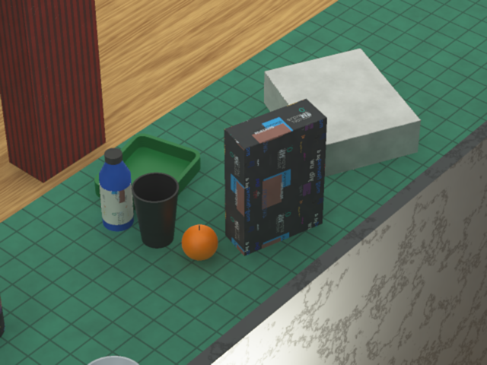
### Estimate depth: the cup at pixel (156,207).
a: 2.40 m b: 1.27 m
a: 2.40 m

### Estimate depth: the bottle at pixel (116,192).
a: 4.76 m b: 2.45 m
b: 2.45 m

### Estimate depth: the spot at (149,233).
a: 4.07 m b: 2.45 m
b: 2.45 m

